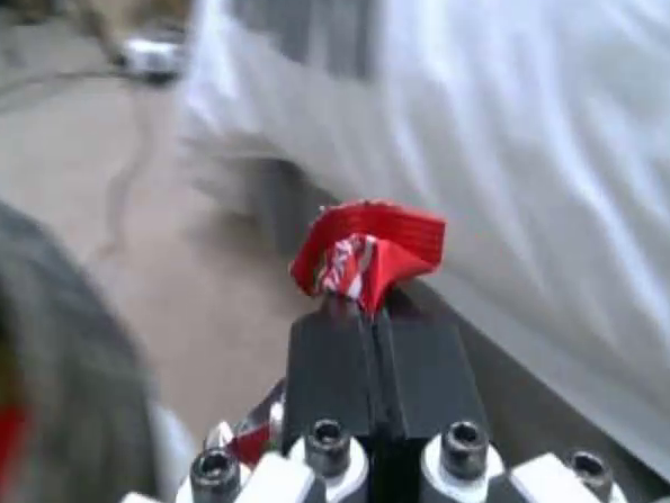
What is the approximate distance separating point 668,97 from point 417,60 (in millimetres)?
246

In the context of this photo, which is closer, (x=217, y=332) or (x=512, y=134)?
(x=512, y=134)

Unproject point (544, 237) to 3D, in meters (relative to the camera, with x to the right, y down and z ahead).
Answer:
(0.162, -0.007, 0.434)

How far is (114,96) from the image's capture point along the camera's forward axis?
2028mm

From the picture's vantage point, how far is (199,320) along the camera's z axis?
1059 millimetres

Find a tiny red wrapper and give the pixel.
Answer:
(367, 245)

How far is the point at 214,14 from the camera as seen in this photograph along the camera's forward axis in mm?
1024

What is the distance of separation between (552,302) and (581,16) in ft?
0.521

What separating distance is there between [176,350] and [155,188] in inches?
22.70

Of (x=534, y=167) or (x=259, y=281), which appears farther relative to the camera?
(x=259, y=281)

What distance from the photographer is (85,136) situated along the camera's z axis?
1.782 m

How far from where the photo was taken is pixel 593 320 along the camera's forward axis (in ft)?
1.336

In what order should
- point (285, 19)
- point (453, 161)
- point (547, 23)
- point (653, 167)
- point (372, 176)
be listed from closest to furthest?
point (653, 167) < point (547, 23) < point (453, 161) < point (372, 176) < point (285, 19)

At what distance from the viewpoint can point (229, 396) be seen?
2.983ft

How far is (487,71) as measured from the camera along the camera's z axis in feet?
1.542

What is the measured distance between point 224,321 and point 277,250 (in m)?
0.200

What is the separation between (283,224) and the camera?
1.173 meters

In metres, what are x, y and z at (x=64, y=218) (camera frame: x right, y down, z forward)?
(-0.694, -0.063, 1.391)
